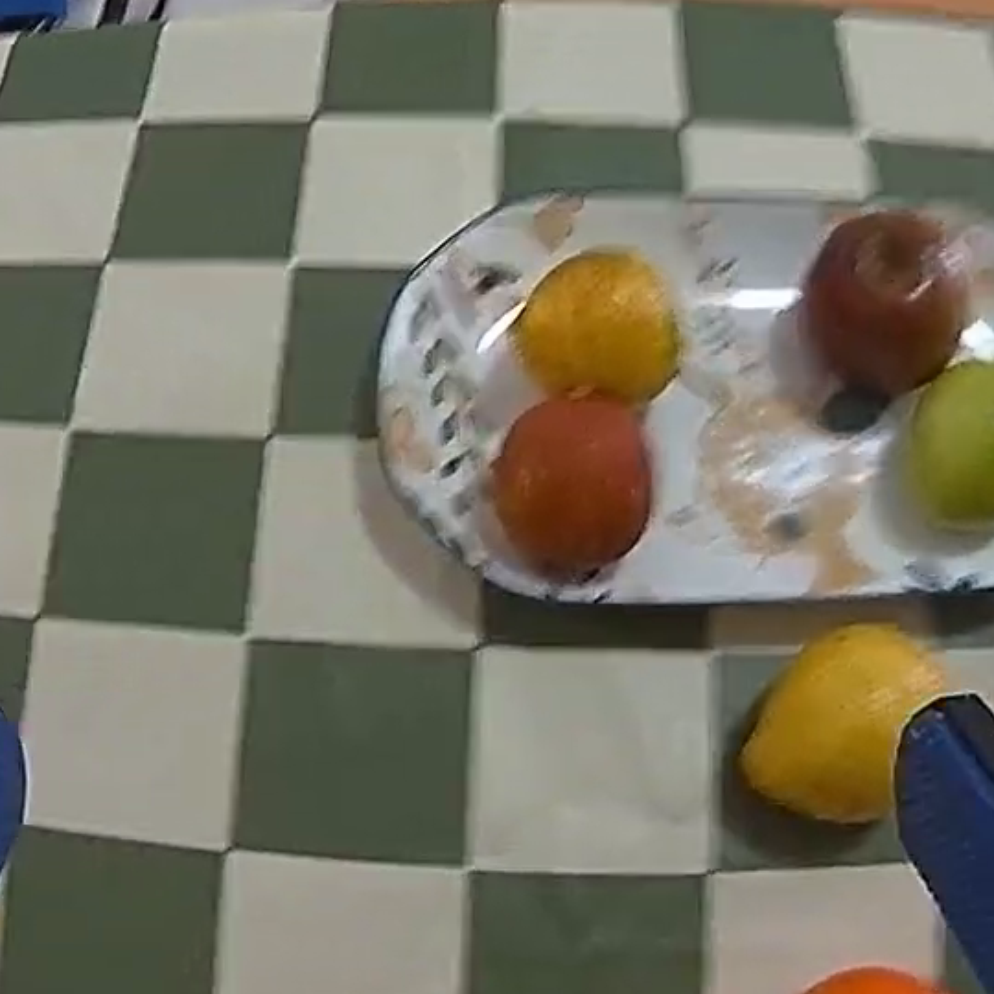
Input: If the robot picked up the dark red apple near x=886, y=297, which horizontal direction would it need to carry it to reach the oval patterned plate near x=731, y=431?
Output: Left.
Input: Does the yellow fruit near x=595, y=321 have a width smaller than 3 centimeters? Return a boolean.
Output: False
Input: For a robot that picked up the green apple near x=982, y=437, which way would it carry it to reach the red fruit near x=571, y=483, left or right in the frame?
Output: Left.
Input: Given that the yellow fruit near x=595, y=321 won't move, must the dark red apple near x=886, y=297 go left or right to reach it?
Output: Left.
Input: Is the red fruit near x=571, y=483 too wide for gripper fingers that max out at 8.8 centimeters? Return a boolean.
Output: False
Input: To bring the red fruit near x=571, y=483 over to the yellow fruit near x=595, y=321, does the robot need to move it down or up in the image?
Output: Up.
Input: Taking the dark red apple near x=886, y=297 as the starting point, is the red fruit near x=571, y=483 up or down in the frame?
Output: Down.
